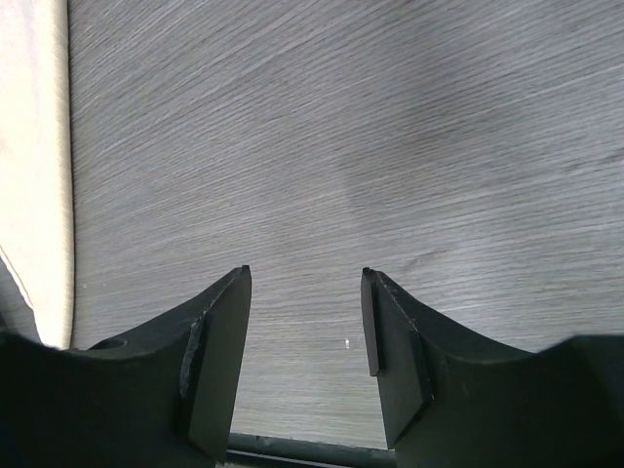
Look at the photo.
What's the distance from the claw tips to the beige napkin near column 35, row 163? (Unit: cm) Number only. 32.8
